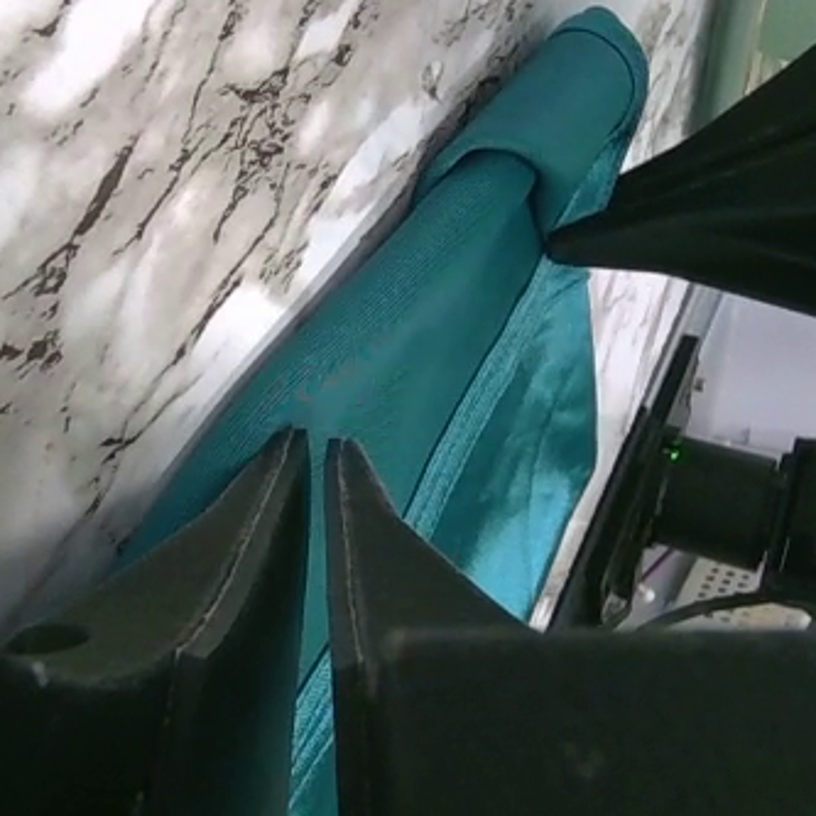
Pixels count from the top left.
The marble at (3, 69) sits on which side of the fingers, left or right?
left

